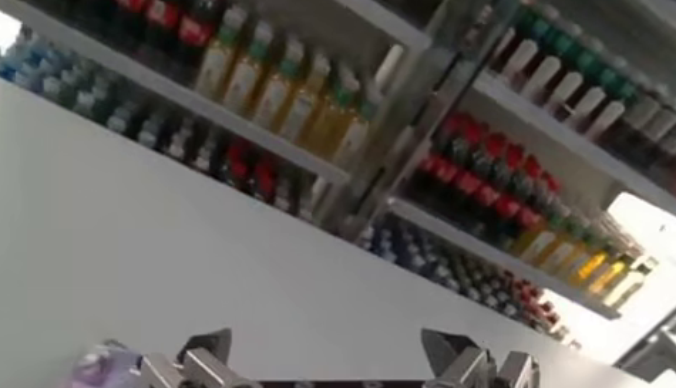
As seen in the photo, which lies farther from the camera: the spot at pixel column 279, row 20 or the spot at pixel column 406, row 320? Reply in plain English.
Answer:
Out of the spot at pixel column 279, row 20 and the spot at pixel column 406, row 320, the one further from the camera is the spot at pixel column 279, row 20.
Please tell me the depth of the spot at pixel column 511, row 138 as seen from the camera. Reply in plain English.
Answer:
Measured from the camera, the spot at pixel column 511, row 138 is 1.58 m away.
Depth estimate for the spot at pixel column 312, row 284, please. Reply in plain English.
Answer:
Measured from the camera, the spot at pixel column 312, row 284 is 0.51 m away.
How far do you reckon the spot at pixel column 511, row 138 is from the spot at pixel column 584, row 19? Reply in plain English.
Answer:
The actual distance between the spot at pixel column 511, row 138 and the spot at pixel column 584, row 19 is close to 0.38 m.
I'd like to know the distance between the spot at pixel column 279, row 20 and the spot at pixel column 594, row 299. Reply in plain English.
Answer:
The distance separating the spot at pixel column 279, row 20 and the spot at pixel column 594, row 299 is roughly 1.20 m.
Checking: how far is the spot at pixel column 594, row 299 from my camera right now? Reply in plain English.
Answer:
The spot at pixel column 594, row 299 lies at roughly 1.44 m from the camera.
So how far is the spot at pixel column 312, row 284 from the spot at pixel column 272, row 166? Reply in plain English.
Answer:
The spot at pixel column 272, row 166 lies at a distance from the spot at pixel column 312, row 284 of about 0.80 m.
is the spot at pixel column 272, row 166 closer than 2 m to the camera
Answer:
yes
